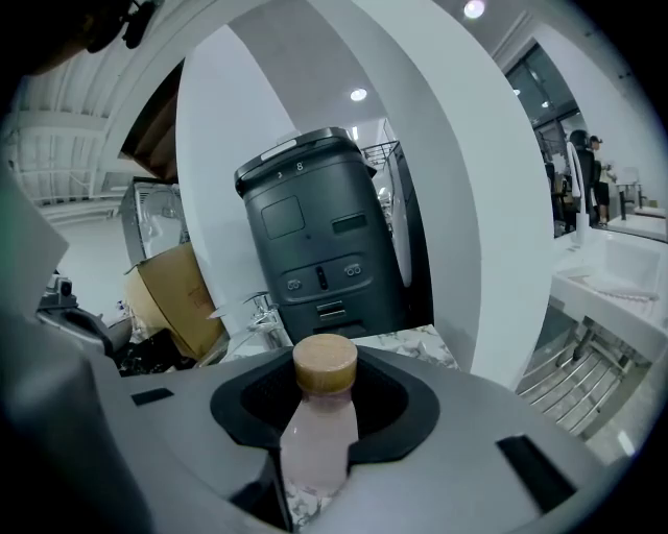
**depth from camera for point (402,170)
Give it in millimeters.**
I'd say 636 mm.

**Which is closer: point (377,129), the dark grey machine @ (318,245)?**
Closer: the dark grey machine @ (318,245)

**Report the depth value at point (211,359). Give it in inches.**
20.7 in, roughly.

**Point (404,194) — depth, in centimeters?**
Approximately 69.3 cm.

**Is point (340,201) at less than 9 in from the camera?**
No

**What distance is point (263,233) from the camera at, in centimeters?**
Looks like 57.5 cm.

